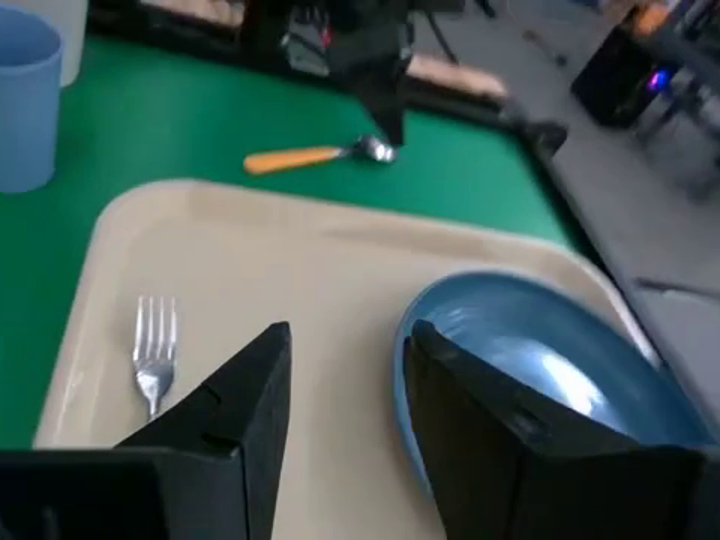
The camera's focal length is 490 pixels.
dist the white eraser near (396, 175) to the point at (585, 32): no white eraser in this image
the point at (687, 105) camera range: 343 cm
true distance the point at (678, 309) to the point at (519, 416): 248 cm
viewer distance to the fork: 29 cm
